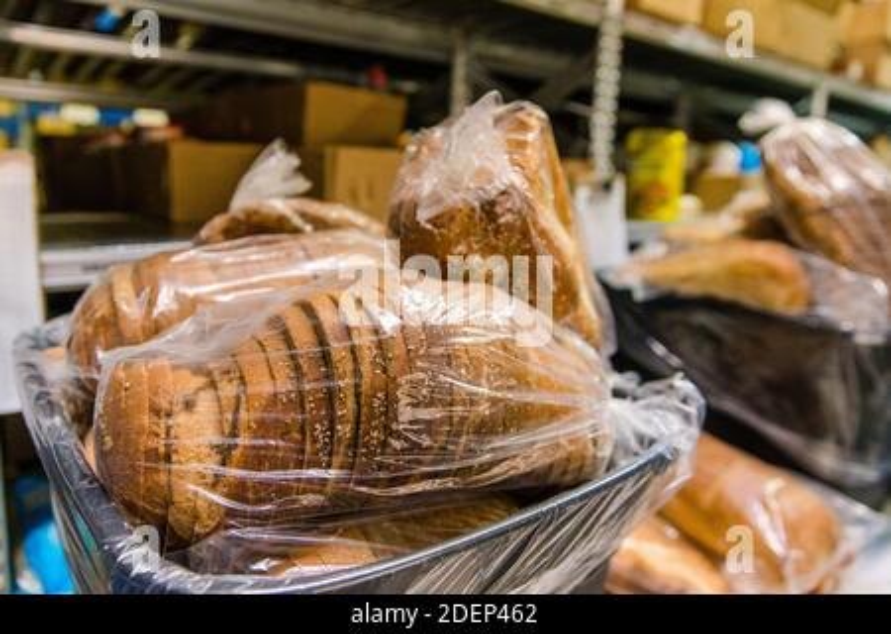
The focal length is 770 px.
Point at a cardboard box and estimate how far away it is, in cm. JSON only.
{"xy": [303, 115], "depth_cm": 114.3}
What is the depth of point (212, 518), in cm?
40.9
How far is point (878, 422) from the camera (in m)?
0.980
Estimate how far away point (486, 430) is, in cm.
46.4
